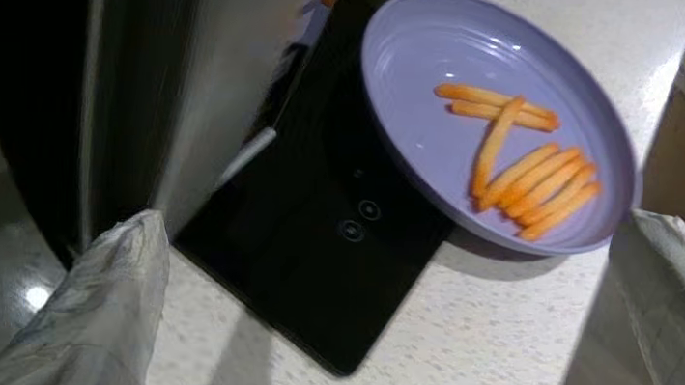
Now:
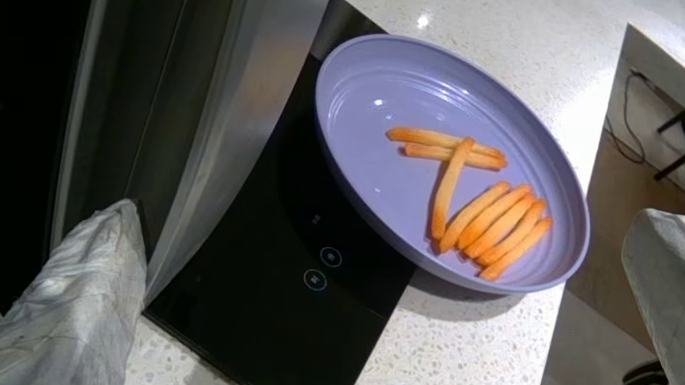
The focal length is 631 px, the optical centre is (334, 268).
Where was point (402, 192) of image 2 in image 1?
[445, 149]
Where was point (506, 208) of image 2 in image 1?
[553, 170]
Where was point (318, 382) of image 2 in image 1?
[347, 328]
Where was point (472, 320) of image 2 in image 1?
[509, 280]
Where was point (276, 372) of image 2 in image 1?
[307, 317]
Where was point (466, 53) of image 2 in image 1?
[527, 10]
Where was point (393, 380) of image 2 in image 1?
[423, 332]
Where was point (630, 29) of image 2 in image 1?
out of view
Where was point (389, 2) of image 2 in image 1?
out of view
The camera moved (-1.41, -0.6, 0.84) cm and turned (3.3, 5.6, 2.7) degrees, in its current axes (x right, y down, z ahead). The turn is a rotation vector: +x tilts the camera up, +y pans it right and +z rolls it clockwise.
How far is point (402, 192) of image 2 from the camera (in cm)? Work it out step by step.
In image 1: (445, 149)
Lens distortion: small
Corrected for the turn = (445, 149) rotated by (-3.3, -5.6, -2.7) degrees = (377, 184)
Parallax in x = 377 - 402 = -25 px
Pixels from centre = 377 - 334 = 43 px
Depth = (focal length * move right - pixels from centre * move ahead) / parallax = (631 * (-1.41) - 43 * 0.84) / (-25) = (-889.71 - 36.12) / (-25) = -925.83 / (-25) = 37.0 cm
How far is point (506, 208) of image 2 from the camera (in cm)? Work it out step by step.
In image 1: (553, 170)
Lens distortion: small
Corrected for the turn = (553, 170) rotated by (-3.3, -5.6, -2.7) degrees = (481, 201)
Parallax in x = 481 - 506 = -25 px
Pixels from centre = 481 - 334 = 147 px
Depth = (focal length * move right - pixels from centre * move ahead) / parallax = (631 * (-1.41) - 147 * 0.84) / (-25) = (-889.71 - 123.48) / (-25) = -1013.19 / (-25) = 40.5 cm
